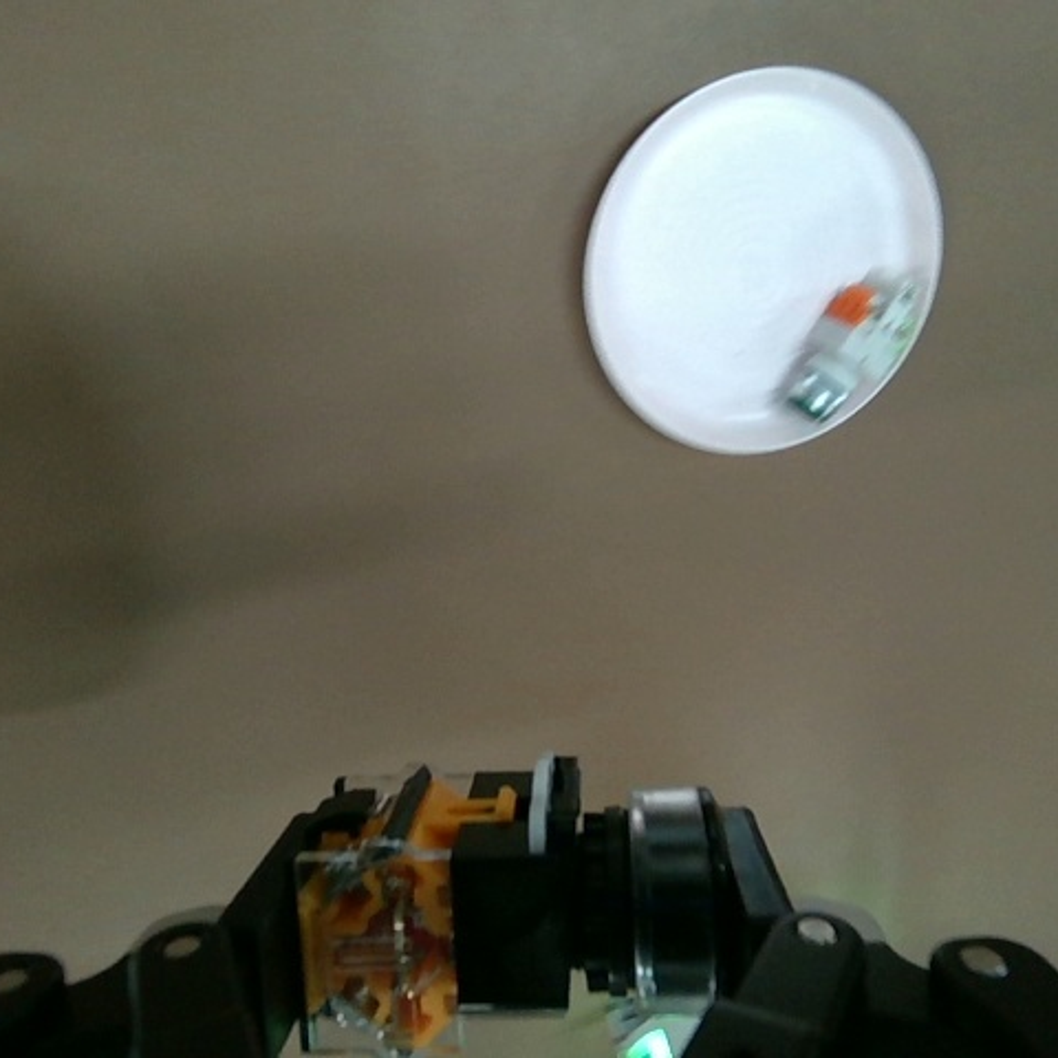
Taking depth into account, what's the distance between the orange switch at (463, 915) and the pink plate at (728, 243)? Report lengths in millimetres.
375 millimetres
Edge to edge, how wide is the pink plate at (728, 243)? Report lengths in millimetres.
189 millimetres
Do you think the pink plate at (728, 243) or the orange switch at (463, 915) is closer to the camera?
the orange switch
